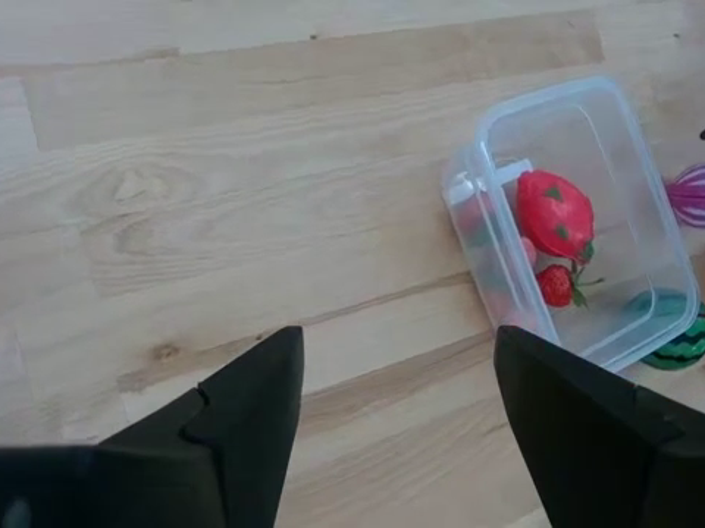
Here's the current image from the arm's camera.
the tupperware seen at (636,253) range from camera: 32.6 centimeters
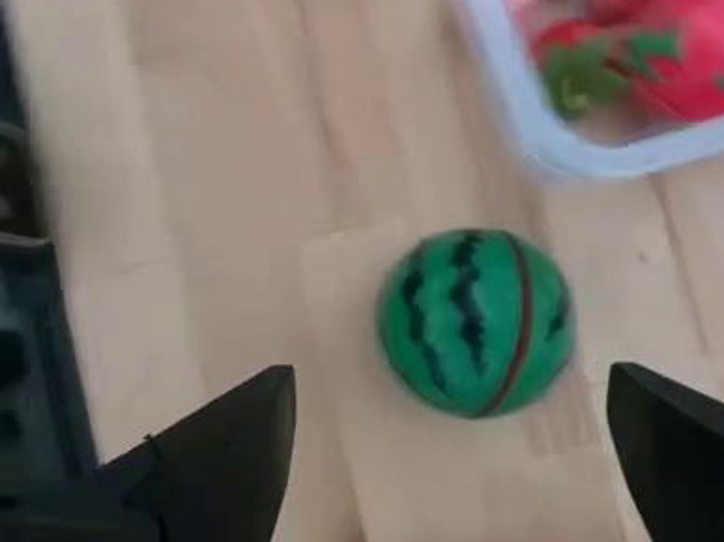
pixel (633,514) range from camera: 21.6 centimeters
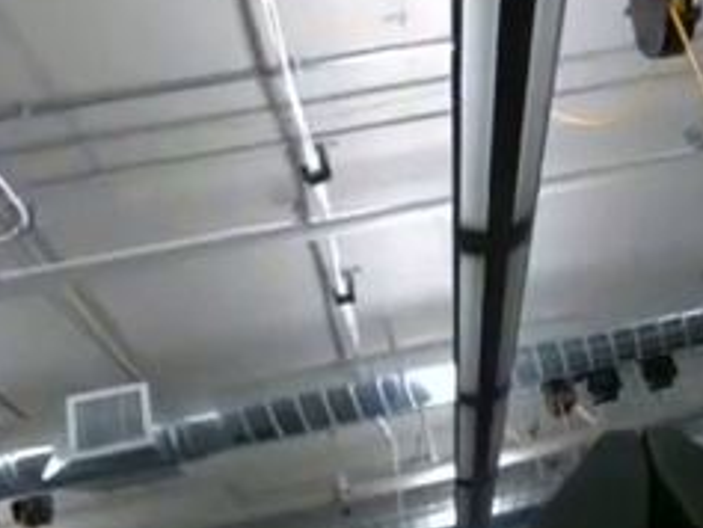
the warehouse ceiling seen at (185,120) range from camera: 294.1 centimeters
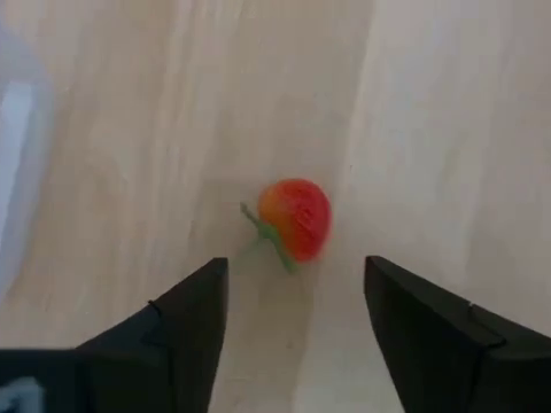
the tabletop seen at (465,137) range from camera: 13.2 centimeters
